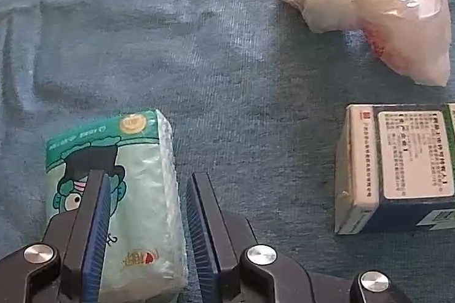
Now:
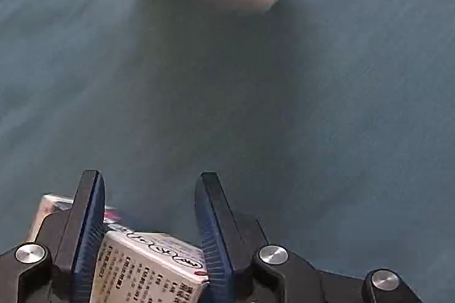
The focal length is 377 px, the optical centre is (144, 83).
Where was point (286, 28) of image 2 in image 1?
[437, 112]
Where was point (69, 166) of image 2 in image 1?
hidden
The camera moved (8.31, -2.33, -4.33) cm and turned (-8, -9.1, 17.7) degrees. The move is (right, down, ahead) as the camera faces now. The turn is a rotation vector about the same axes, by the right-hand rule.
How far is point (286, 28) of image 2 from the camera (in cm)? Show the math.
Match in image 1: (437, 112)
Lens distortion: too large to triangulate
Depth ≈ 14.8 cm
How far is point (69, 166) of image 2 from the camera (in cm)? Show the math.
Match in image 1: hidden, so can't triangulate
Depth ≈ 19.9 cm
